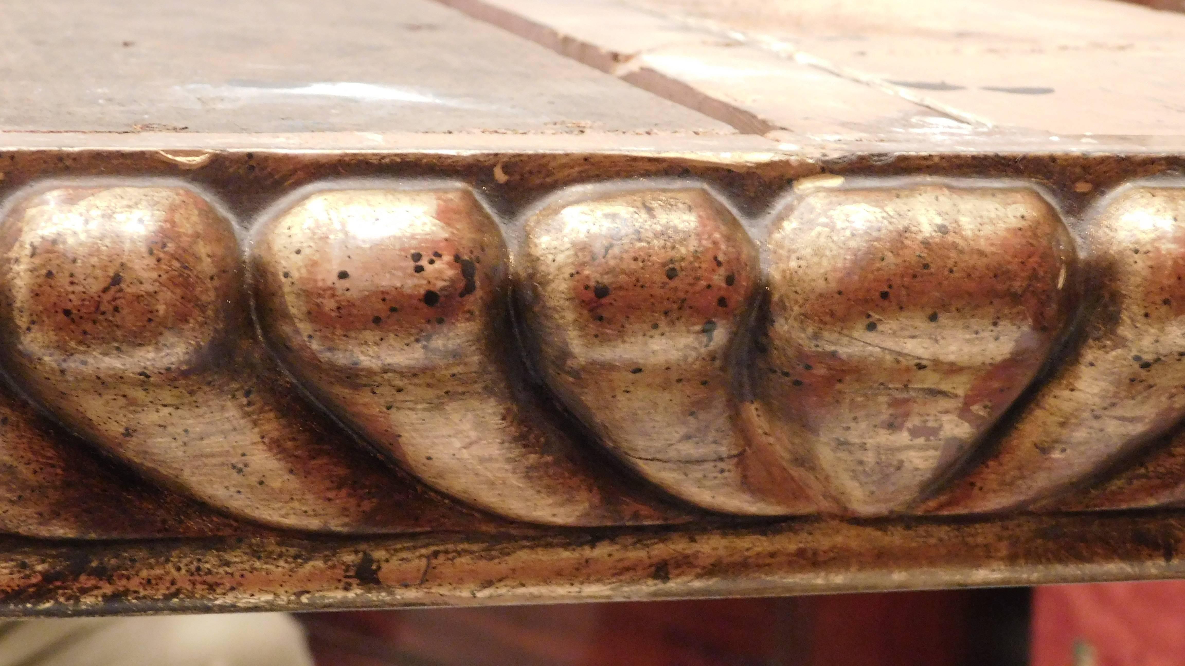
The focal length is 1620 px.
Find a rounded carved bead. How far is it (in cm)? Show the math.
Pixel: (427, 349)
Opposite edges: (292, 206), (590, 523)
Apparent span = √((590 − 292)² + (523 − 206)²) = 435 px
Actual span ≈ 5.0 cm
Depth = focal length × actual span ÷ apparent span = 1620 × 5.0 ÷ 435 = 18.6 cm
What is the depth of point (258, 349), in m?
0.189
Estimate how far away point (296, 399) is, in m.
0.194
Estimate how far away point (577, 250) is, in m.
0.186
